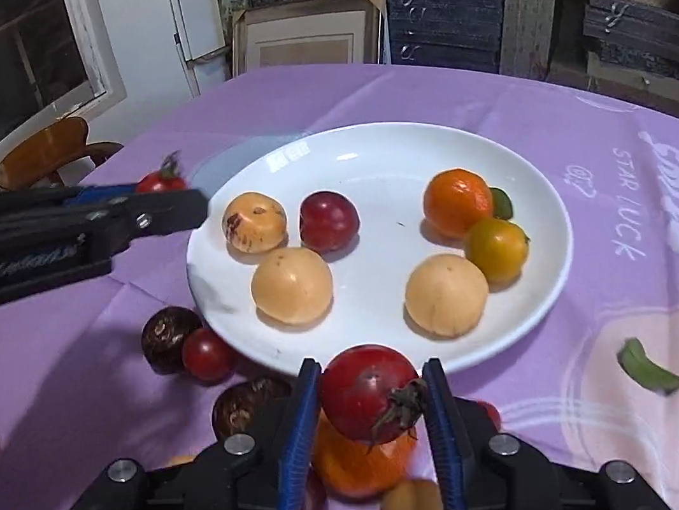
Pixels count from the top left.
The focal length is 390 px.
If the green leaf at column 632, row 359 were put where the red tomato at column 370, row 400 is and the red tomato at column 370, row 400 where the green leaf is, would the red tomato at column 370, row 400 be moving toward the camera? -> no
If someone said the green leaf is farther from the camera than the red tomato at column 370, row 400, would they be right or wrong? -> right
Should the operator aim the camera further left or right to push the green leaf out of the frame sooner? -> left
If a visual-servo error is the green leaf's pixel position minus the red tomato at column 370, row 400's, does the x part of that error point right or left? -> right
